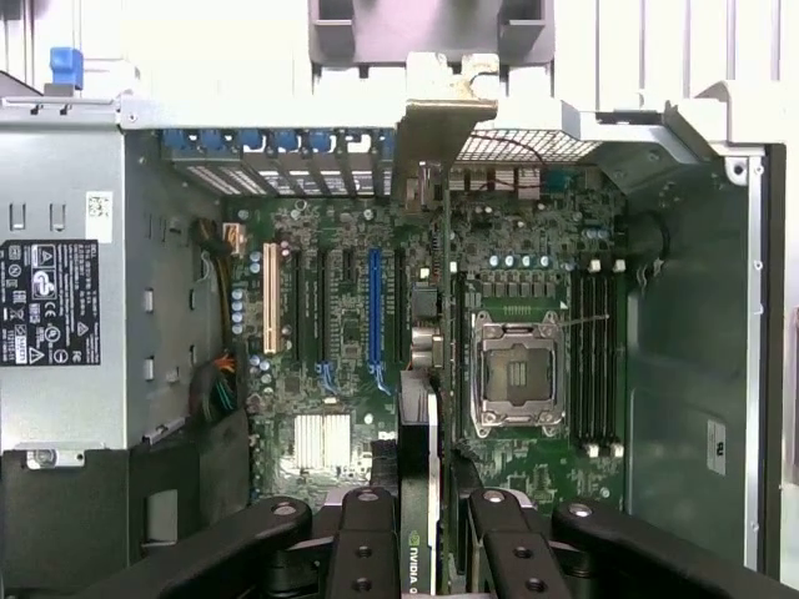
Prompt: What's the CPU socket's width, in inches?
Response: around 3.0 inches

Prompt: How far does the motherboard near <351, 292> lie from the point of view of this shot, in inches?
Response: around 15.6 inches

Prompt: Give me the depth of the CPU socket. Use inches.
Response: around 15.7 inches

